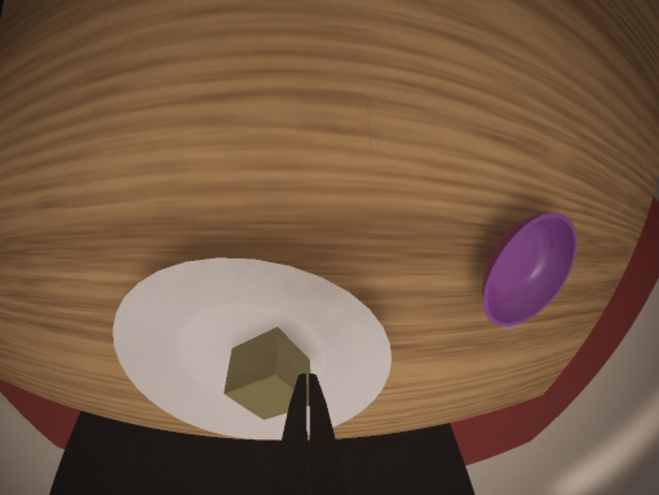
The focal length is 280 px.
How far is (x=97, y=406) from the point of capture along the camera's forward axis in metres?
0.198

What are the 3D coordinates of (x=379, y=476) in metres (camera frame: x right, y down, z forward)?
(0.108, 0.443, 0.421)

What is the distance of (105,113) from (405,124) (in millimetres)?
140

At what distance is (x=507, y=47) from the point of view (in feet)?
0.327

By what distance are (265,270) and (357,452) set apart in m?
0.542

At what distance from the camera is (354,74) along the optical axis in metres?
0.105

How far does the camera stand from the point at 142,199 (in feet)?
0.382

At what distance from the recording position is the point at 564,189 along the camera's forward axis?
5.54 inches

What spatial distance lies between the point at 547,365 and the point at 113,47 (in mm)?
454

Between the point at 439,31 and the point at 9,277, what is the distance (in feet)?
1.061

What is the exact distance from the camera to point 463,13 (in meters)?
0.092

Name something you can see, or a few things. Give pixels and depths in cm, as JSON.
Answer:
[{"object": "block", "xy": [265, 374], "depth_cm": 12.9}, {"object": "plate", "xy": [230, 310], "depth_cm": 14.8}, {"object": "bowl", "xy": [529, 268], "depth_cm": 16.2}]

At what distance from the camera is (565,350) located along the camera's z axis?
240 mm

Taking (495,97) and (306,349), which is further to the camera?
(306,349)

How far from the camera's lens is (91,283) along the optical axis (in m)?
0.132

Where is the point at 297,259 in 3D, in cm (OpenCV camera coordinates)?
(-1.6, 0.6, 14.3)

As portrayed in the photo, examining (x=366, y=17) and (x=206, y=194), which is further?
(x=206, y=194)

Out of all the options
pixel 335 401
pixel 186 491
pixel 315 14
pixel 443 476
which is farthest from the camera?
pixel 443 476
